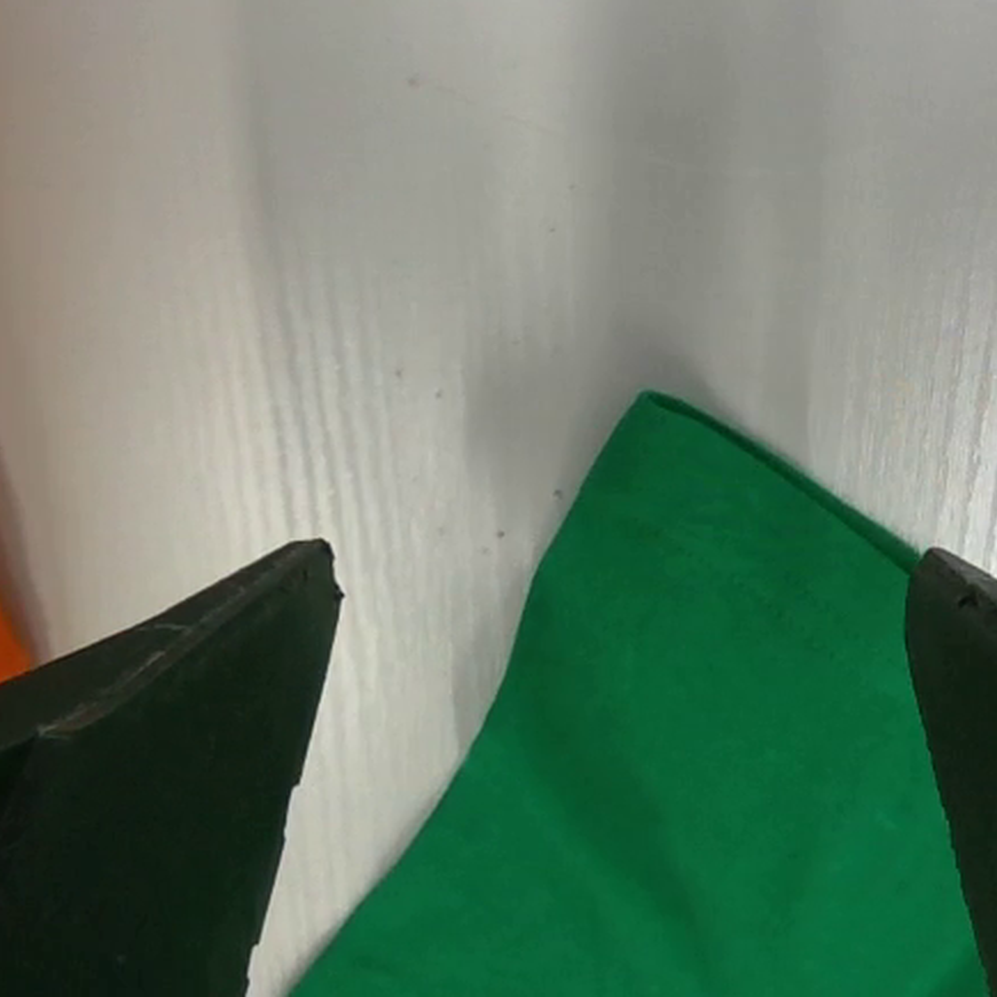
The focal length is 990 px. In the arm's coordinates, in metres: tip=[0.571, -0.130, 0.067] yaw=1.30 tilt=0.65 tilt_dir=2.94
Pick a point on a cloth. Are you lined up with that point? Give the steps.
Cloth: pixel (684, 842)
Where the gripper would land, going straight down: (620, 510)
Error right in the picture: about 0.014 m
Error up in the picture: about -0.072 m
Picture right, in the arm's axes = (cos(yaw), sin(yaw)) = (cos(1.30), sin(1.30)) = (0.267, 0.964)
Picture up, in the arm's axes = (-sin(yaw), cos(yaw)) = (-0.964, 0.267)
Move = error right * picture right + error up * picture up = 0.014 * (0.267, 0.964) + (-0.072) * (-0.964, 0.267) = (0.073, -0.006) m
Target = tip + move = (0.571, -0.130) + (0.073, -0.006) = (0.644, -0.136) m
Length of the move = sqrt(0.073^2 + (-0.006)^2) = 0.073 m
Lined up (within 0.02 m)? 0.073 >= 0.02, so no
